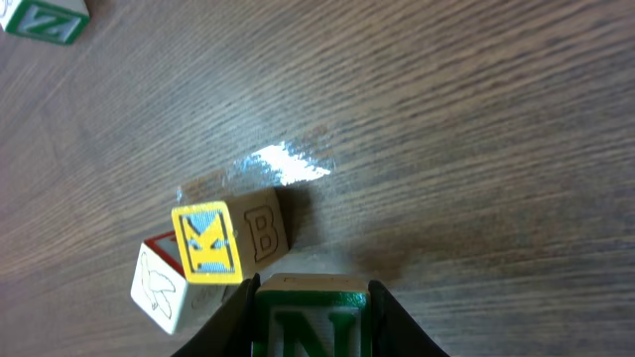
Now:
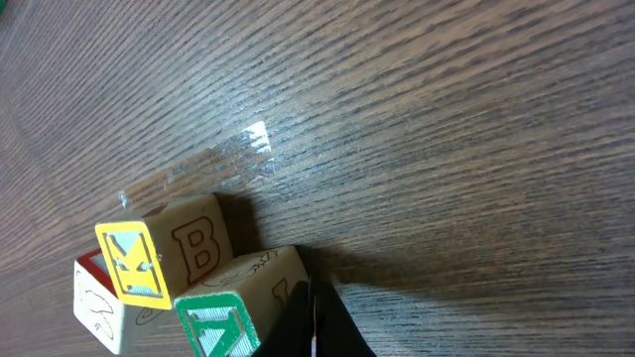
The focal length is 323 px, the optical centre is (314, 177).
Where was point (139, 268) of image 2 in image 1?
[213, 246]
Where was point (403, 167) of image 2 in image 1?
[453, 162]
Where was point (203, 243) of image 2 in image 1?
[266, 228]
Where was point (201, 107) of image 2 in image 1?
[270, 111]
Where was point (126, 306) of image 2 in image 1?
[190, 285]
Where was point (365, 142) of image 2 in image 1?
[420, 141]
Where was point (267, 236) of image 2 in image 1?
[322, 226]
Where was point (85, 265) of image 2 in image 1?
[152, 247]
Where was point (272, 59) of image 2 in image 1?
[340, 71]
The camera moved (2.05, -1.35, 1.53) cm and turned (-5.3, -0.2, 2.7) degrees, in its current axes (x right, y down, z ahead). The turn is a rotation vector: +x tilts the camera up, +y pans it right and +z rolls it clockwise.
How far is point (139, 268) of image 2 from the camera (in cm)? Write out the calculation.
Match in image 1: (213, 246)
Lens distortion: small
Without the rotation = (213, 246) rotated by (5.3, 0.2, -2.7) degrees = (218, 220)
Shift in x = 218 - 139 = 79 px
Pixels from centre = 218 - 314 = -96 px
Depth = (focal length * move right - pixels from centre * move ahead) / shift = (323 * 2.05 - (-96) * 1.53) / 79 = (662.15 - (-146.88)) / 79 = 809.03 / 79 = 10.2 cm
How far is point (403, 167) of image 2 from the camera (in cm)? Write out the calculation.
Match in image 1: (453, 162)
Lens distortion: small
Without the rotation = (453, 162) rotated by (5.3, 0.2, -2.7) degrees = (454, 125)
Shift in x = 454 - 403 = 51 px
Pixels from centre = 454 - 314 = 140 px
Depth = (focal length * move right - pixels from centre * move ahead) / shift = (323 * 2.05 - 140 * 1.53) / 51 = (662.15 - 214.2) / 51 = 447.95 / 51 = 8.8 cm
